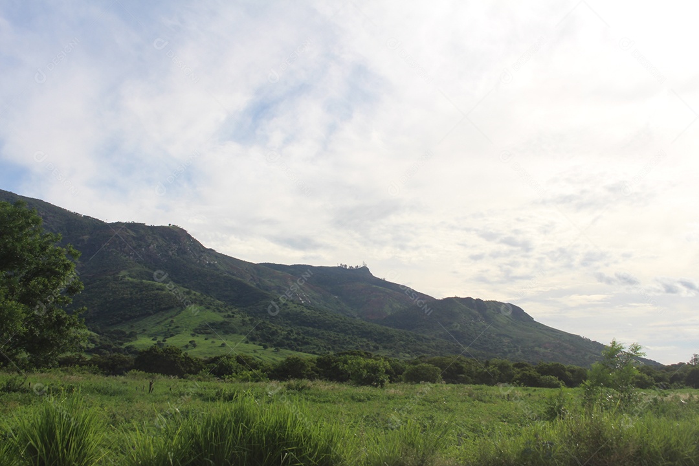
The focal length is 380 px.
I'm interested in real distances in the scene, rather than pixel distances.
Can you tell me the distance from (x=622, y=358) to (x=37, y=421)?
626 inches

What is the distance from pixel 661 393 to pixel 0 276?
3185 cm

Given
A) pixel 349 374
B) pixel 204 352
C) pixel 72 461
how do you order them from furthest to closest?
pixel 204 352, pixel 349 374, pixel 72 461

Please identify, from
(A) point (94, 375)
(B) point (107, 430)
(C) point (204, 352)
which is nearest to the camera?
(B) point (107, 430)

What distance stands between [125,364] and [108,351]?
2675 cm

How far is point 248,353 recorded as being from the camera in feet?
232

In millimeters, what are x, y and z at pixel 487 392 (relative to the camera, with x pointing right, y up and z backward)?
(8693, -10084, -24000)

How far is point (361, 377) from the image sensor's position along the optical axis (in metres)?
28.8

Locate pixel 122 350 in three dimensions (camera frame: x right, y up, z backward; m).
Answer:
(-38.80, -20.09, -64.94)

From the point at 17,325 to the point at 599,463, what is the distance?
70.9ft

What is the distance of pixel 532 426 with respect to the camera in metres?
5.93

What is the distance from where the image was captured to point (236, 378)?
30156 mm

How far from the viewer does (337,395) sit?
2061 cm

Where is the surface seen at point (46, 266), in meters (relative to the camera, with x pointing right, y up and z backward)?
(-17.37, -1.95, -21.80)

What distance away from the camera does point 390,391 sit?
23062 millimetres

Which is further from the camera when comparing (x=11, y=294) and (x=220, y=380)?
(x=220, y=380)

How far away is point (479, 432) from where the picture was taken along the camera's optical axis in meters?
11.7

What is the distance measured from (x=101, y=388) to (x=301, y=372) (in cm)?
1827

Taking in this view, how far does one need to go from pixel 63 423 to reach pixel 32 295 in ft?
70.2

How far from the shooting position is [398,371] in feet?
132

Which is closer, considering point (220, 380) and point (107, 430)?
point (107, 430)

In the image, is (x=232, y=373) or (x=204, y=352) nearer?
(x=232, y=373)

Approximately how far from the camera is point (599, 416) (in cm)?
566
